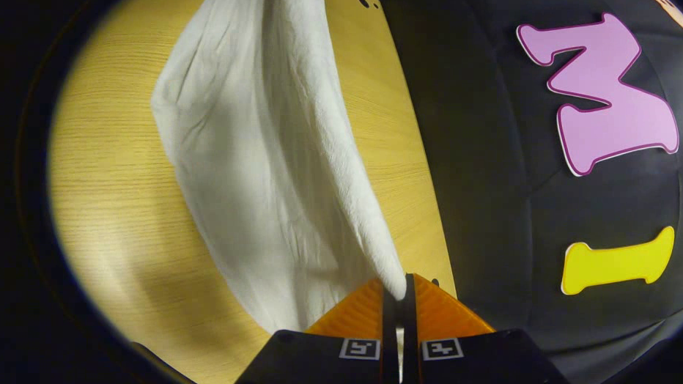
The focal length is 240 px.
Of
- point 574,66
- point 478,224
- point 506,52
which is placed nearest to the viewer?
point 574,66

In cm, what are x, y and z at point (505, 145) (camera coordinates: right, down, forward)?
(34.5, -11.0, 40.2)

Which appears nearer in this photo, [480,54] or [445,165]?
[480,54]

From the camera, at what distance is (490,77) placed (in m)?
0.382

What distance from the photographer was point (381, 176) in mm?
396

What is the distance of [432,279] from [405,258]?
151 millimetres

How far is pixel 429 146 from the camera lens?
568 mm

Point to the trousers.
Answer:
(267, 139)

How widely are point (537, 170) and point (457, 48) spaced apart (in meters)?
0.387

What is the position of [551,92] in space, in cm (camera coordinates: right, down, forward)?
(40.2, -22.0, 28.2)

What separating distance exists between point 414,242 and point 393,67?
502 millimetres

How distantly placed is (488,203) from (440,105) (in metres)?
0.303

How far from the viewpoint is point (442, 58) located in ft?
1.525

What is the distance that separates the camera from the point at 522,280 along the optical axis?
0.413 meters

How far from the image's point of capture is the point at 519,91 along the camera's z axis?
33.9cm

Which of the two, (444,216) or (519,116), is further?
(444,216)

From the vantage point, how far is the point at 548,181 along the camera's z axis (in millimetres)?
338

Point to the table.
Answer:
(113, 197)

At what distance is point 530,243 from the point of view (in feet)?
1.284
